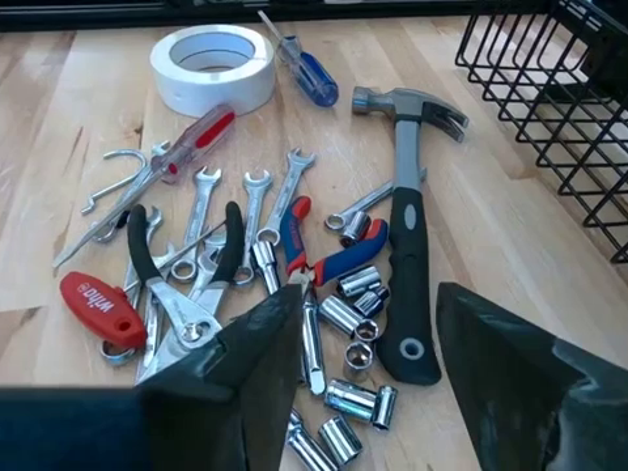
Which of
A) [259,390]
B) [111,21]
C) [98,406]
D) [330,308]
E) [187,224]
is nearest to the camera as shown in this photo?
[98,406]

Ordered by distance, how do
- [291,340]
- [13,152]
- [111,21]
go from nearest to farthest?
1. [291,340]
2. [13,152]
3. [111,21]

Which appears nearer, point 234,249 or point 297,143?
point 234,249

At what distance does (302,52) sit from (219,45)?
8.8 cm

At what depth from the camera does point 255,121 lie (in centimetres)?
40.1

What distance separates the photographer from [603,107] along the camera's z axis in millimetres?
434

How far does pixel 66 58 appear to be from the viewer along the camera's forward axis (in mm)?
465

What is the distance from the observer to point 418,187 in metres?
0.323

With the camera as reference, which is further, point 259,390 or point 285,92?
point 285,92

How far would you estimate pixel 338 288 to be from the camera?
0.278m

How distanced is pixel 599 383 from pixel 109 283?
284 millimetres

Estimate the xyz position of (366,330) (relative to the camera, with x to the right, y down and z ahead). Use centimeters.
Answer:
(3.2, 5.6, 25.2)

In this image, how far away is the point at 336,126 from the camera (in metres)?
0.401

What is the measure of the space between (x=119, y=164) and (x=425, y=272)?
0.262 meters

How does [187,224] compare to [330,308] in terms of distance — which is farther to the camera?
[187,224]

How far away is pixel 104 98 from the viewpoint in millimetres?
416

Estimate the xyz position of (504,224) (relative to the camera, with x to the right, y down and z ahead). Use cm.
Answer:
(14.9, -0.9, 32.7)

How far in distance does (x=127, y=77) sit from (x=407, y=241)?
1.130 feet

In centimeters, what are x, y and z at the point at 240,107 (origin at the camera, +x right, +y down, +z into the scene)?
(-6.9, -12.0, 40.0)

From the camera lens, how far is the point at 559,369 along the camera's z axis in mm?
61

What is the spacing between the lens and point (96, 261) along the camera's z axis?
29.3 cm

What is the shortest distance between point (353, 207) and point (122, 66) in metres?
0.314

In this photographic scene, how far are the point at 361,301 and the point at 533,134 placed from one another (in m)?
0.272
